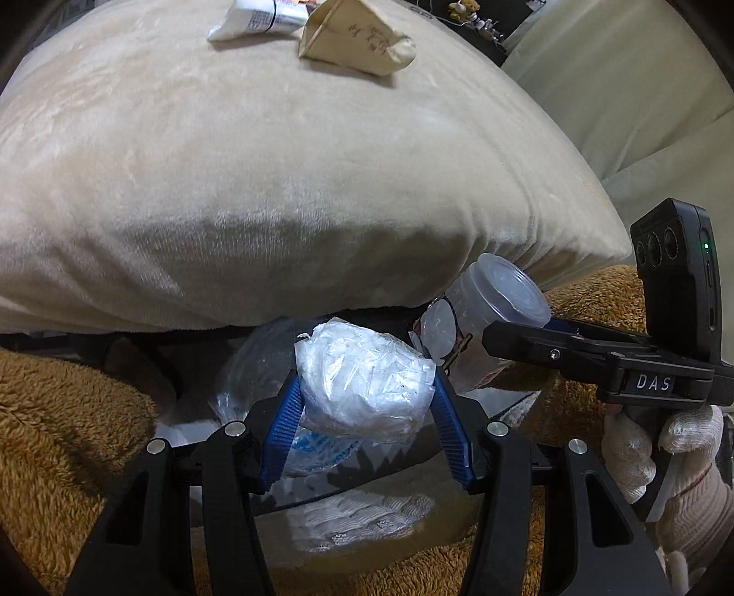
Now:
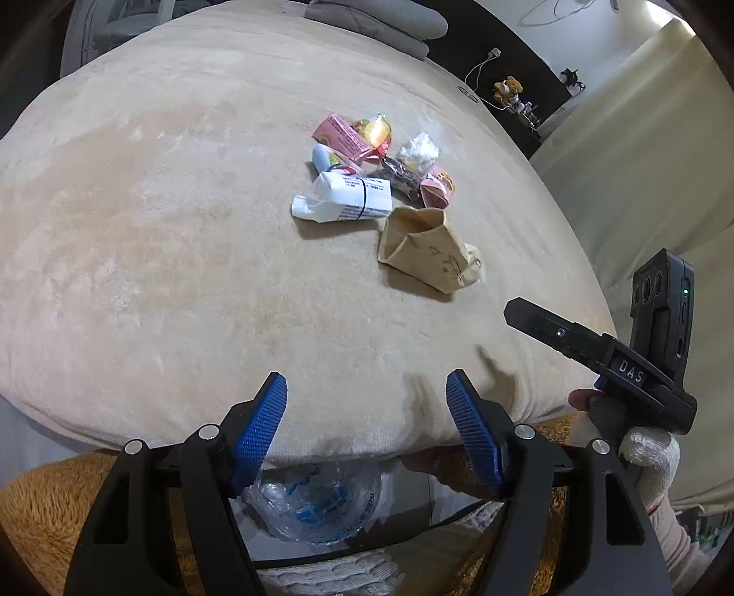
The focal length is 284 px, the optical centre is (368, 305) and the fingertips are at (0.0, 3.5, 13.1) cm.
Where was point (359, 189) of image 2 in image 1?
[267, 1]
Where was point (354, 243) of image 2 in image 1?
[272, 48]
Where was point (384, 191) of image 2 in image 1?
[297, 7]
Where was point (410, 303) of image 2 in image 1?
[338, 82]
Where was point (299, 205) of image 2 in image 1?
[213, 31]
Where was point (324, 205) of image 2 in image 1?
[232, 12]
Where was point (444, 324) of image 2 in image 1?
[386, 103]
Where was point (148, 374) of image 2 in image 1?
[44, 163]
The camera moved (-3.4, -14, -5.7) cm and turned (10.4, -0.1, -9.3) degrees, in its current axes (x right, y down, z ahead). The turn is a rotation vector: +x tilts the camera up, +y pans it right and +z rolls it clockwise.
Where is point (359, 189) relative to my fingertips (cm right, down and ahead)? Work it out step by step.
In image 1: (267, 1)
Lens distortion: too large to triangulate
Depth ≈ 21.4 cm
Right of the camera ≈ -0.7 cm
Down from the camera ≈ -9.3 cm
Offset = (right, down, depth) - fingertips = (-0.7, -9.3, 21.4) - (0.0, 3.5, 13.1) = (-0.7, -12.8, 8.3) cm
Between the fingers? no
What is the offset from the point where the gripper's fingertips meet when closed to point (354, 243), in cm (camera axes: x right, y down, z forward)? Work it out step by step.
In image 1: (272, 48)
Lens distortion: too large to triangulate
Depth ≈ 24.7 cm
Right of the camera = (x - centre x) · depth / focal length = (354 - 368) · 24.7 / 284 = -1.2 cm
Down from the camera = (y - centre y) · depth / focal length = (243 - 305) · 24.7 / 284 = -5.4 cm
Offset = (right, down, depth) - fingertips = (-1.2, -5.4, 24.7) - (0.0, 3.5, 13.1) = (-1.2, -8.9, 11.6) cm
Between the fingers? no
